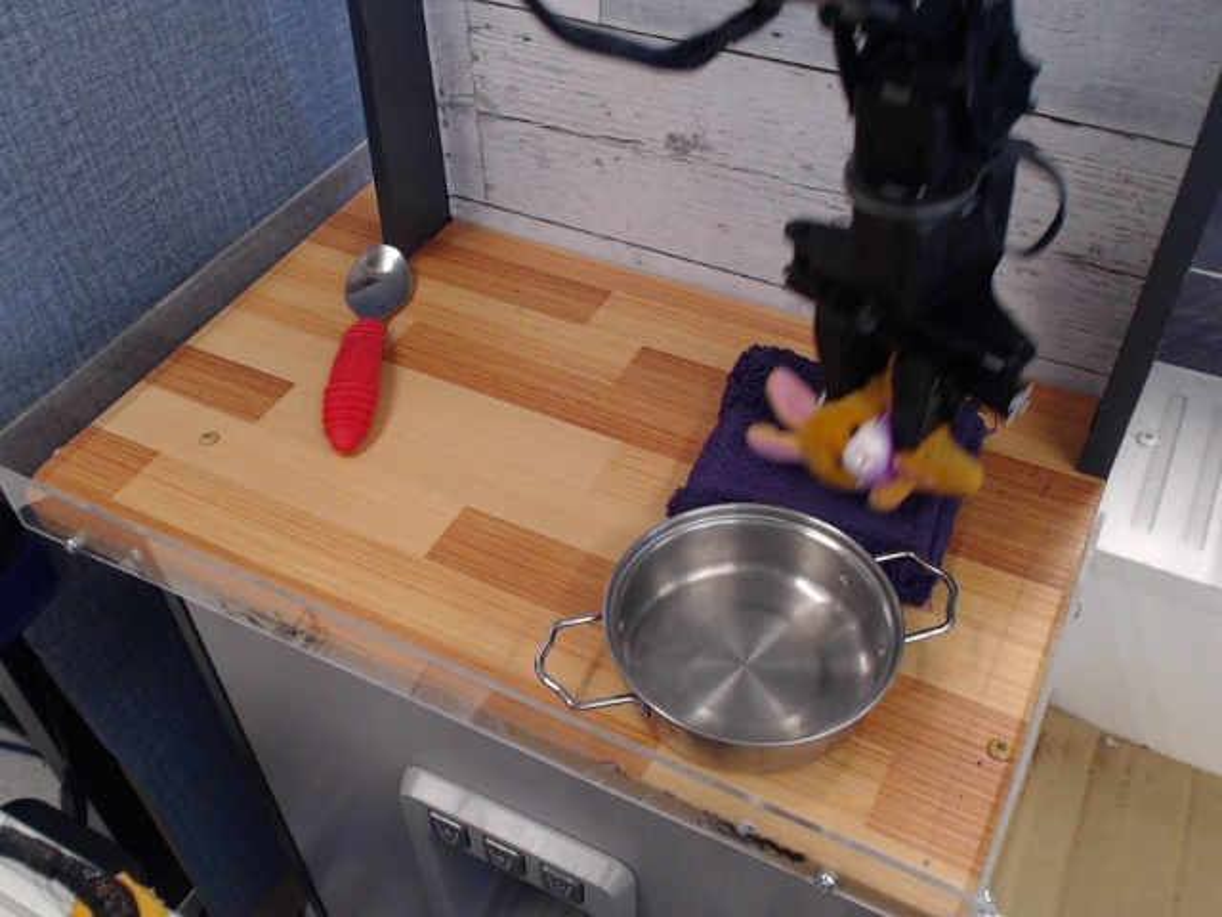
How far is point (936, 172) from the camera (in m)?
0.34
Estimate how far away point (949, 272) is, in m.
0.38
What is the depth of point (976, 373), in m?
0.38
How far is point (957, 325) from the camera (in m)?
0.37
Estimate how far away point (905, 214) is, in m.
0.34
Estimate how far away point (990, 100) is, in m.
0.32
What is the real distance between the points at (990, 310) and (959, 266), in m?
0.02
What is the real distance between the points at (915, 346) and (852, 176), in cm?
6.8
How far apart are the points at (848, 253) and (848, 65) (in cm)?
8.0
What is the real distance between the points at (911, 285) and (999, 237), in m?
0.04
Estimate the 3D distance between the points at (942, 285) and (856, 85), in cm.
7.3
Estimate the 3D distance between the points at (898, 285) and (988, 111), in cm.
6.5
